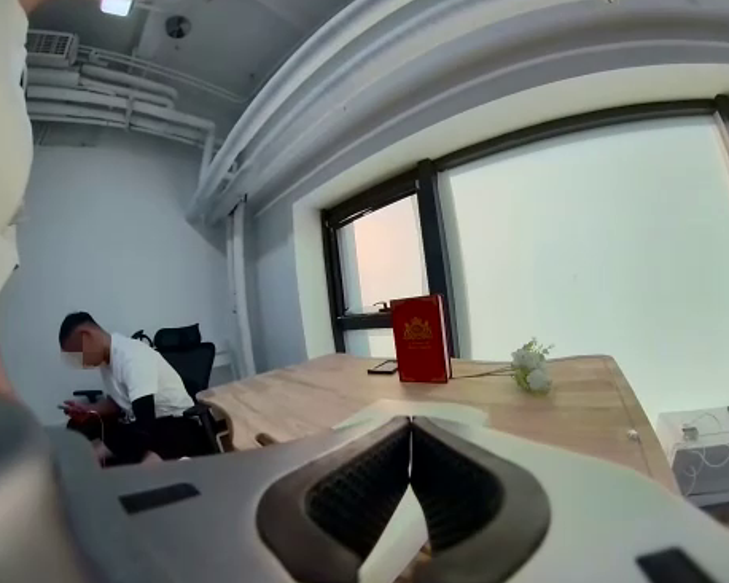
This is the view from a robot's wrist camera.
Q: What's the 3D distance the spot at (498, 422) to the spot at (589, 316) (mm)? Digits only.
A: 876
Q: The spot at (498, 422) — depth (mm)? Digits only.
A: 395
Q: Where along the depth axis is the spot at (343, 303), counting from the camera (mm)? Digits only.
A: 1865
Q: Camera-to-spot at (249, 301) range (mm)? Digits only.
A: 2155
Q: Hey, which is nearer the camera, the spot at (524, 193) or the spot at (589, 316)?
A: spot at (589, 316)
